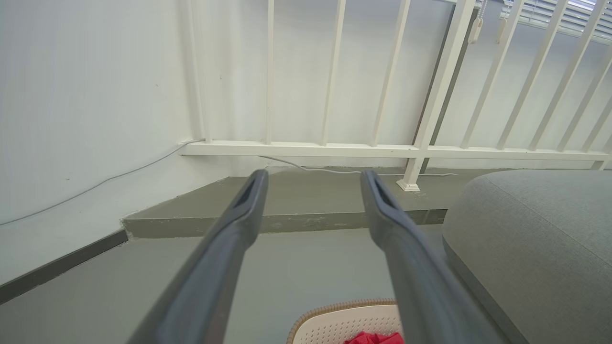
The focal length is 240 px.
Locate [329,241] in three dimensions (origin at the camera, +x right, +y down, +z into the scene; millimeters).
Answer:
(79, 248, 760)

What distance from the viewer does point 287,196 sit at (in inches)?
33.07

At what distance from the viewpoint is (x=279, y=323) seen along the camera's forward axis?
0.521 m

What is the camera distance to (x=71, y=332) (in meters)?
0.452

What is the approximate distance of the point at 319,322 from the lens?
1.372ft

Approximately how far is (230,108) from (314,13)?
0.461 metres

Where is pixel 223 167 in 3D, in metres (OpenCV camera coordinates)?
(-0.314, 0.013, 0.900)

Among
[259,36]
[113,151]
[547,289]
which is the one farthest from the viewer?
[259,36]

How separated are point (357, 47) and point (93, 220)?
1.026m

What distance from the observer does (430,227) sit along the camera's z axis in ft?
2.795

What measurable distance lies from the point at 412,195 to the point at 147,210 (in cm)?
92.8

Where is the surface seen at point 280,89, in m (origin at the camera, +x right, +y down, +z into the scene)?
(-0.097, -0.302, 0.941)

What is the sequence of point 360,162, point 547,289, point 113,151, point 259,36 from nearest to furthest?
1. point 547,289
2. point 113,151
3. point 259,36
4. point 360,162

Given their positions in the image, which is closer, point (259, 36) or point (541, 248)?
point (541, 248)

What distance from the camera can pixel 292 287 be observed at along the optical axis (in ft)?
1.976

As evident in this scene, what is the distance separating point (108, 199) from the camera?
1.996 ft

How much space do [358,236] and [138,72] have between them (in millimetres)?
786

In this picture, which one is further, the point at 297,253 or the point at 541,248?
the point at 297,253

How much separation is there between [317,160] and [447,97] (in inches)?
24.63

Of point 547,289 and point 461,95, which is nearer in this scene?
point 547,289

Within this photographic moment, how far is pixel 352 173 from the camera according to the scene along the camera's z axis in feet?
3.431

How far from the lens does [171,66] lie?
2.043 ft

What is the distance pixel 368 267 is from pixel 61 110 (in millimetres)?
840
